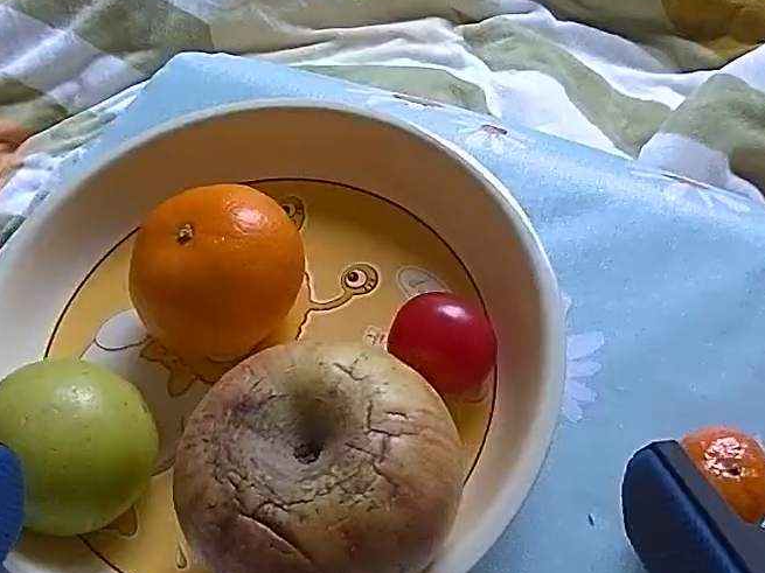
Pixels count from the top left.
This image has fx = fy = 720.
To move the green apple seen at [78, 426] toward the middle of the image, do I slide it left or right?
right

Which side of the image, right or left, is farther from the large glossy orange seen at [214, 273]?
right

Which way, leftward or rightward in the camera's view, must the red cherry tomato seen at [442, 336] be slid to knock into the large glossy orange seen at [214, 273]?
leftward

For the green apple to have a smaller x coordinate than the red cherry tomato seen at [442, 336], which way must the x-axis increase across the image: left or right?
right

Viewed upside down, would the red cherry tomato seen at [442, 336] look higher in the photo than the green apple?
no

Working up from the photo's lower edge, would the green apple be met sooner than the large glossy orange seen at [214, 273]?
yes

